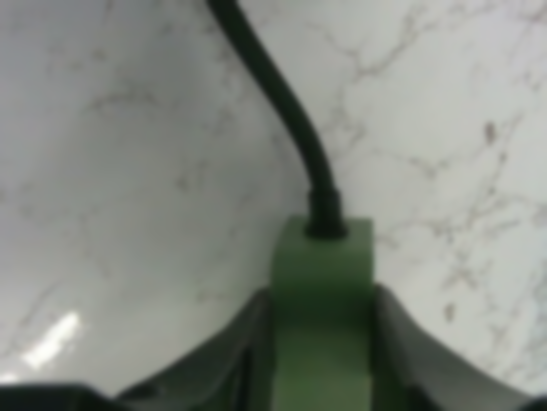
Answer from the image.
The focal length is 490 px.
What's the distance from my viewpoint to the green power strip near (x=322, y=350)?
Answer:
0.14 metres.
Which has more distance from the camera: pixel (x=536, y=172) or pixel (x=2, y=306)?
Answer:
Pixel (x=536, y=172) is further away.
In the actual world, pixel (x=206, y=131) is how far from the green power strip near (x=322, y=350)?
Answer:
My estimate is 0.07 metres.
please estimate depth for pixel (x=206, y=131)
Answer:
0.15 metres from the camera.
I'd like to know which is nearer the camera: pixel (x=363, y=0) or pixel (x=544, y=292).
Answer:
Pixel (x=363, y=0) is the nearer one.
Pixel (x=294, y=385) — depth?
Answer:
About 0.14 metres.
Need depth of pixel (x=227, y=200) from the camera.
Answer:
It's about 0.16 metres away.
